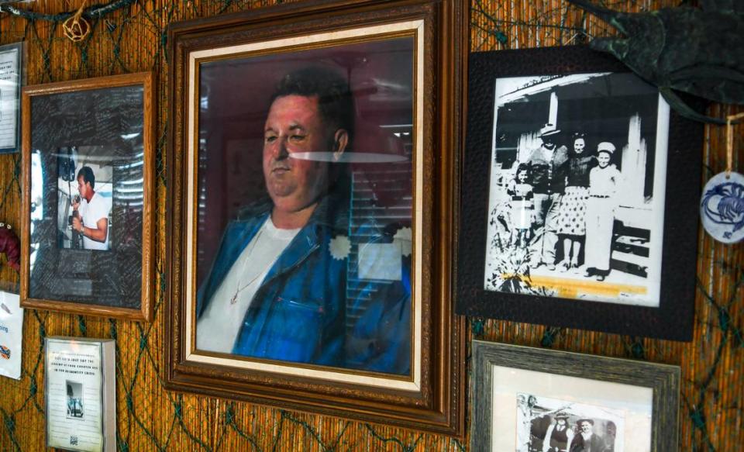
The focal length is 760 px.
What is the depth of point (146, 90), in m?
1.398
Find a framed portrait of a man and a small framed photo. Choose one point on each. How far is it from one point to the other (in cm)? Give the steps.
Framed portrait of a man: at (88, 196), depth ≈ 146.3 cm
Small framed photo: at (576, 195), depth ≈ 107.8 cm
Offset in the image plane ≈ 83.6 cm
Depth offset = 146.3 - 107.8 = 38.5 cm
Total distance = √(offset in the image plane² + depth offset²) = √(83.6² + 38.5²) = 92.0 cm
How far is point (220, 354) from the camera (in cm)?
132.3
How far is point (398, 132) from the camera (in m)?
1.180
